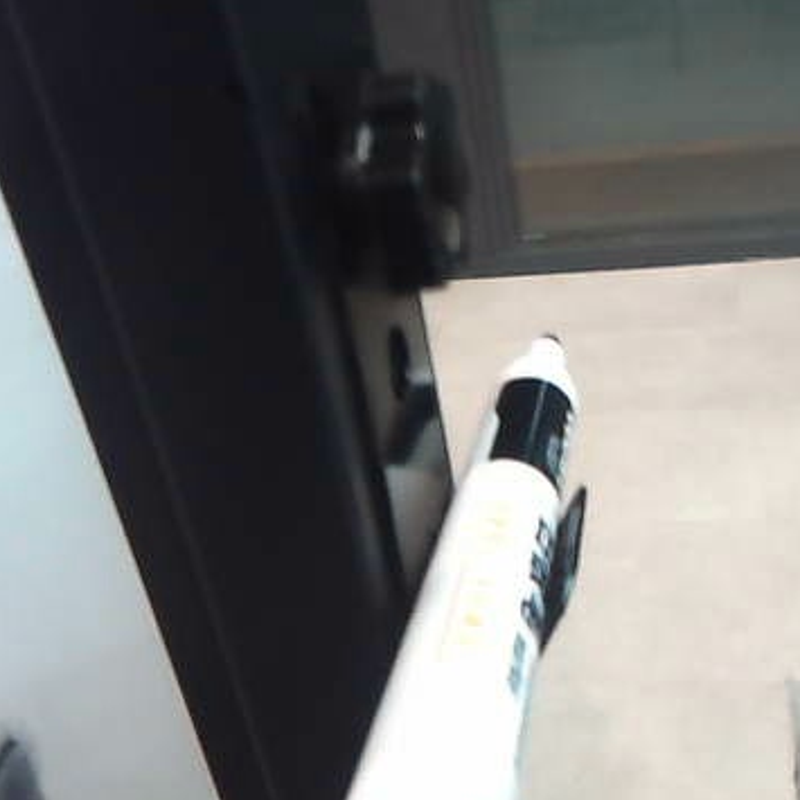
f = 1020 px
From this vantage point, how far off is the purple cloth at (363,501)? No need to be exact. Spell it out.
Not in the image
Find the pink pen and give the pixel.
Not found
